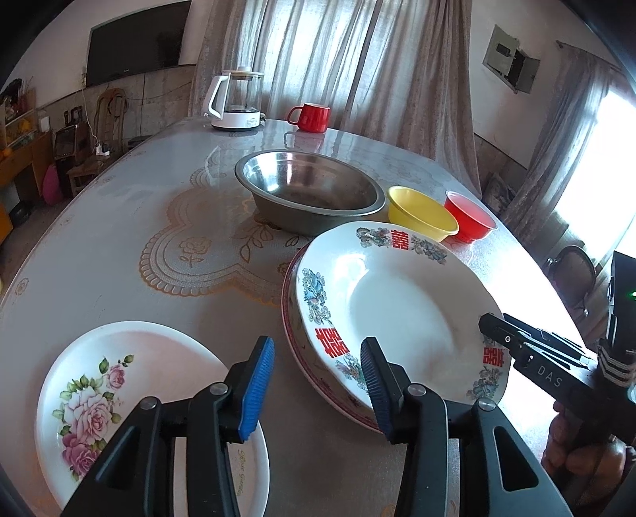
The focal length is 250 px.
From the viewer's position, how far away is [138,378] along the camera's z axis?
0.375 feet

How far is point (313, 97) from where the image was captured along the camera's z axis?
141.0 cm

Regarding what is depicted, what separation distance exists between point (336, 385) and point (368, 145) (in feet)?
2.397

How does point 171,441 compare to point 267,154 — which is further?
point 267,154

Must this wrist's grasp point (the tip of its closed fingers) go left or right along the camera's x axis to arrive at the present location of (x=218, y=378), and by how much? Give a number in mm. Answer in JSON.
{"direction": "left", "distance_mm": 51}

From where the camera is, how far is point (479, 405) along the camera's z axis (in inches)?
2.42

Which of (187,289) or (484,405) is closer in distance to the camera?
(484,405)

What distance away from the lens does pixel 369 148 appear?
24.94 inches

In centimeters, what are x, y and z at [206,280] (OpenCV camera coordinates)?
(-9.1, 0.3, 19.1)

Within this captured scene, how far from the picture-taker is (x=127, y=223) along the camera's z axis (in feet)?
0.704

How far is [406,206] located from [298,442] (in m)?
0.342

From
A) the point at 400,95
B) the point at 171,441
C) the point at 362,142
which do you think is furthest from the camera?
the point at 400,95

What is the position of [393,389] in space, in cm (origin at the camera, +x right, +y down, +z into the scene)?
(2.7, 4.0, 7.7)

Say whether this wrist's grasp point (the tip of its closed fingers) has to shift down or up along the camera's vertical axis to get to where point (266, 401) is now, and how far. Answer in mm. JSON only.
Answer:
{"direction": "down", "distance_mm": 43}

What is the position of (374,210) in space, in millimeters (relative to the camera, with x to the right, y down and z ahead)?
(58, -66, 232)

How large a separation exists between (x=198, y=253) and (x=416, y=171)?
61.2 centimetres

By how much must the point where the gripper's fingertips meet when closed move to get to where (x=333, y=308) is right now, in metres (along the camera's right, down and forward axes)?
(0.013, -0.013, 0.045)

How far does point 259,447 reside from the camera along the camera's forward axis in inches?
3.72

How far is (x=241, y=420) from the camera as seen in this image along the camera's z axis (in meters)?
0.065

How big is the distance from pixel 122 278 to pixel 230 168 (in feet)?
0.846

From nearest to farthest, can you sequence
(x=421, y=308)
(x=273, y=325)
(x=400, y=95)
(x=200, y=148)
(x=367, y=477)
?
(x=367, y=477) < (x=273, y=325) < (x=421, y=308) < (x=200, y=148) < (x=400, y=95)

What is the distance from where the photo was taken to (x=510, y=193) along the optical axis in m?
1.816

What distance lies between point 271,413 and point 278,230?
185mm

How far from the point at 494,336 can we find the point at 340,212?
177 millimetres

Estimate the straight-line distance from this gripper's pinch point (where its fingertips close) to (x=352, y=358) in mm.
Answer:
27

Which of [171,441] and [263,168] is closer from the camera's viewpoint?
[171,441]

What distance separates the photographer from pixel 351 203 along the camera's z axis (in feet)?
0.973
